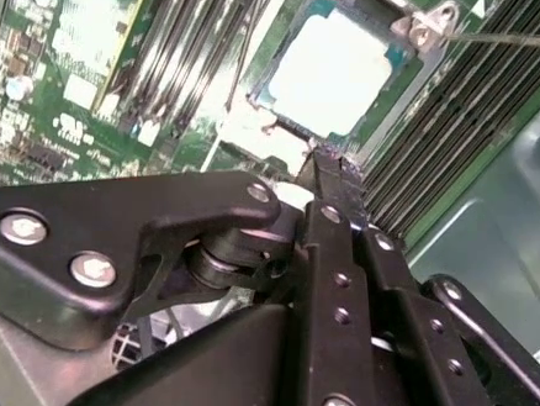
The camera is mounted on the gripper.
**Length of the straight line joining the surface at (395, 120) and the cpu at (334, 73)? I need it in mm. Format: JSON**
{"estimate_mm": 38}

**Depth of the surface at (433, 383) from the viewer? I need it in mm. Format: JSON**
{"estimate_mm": 77}

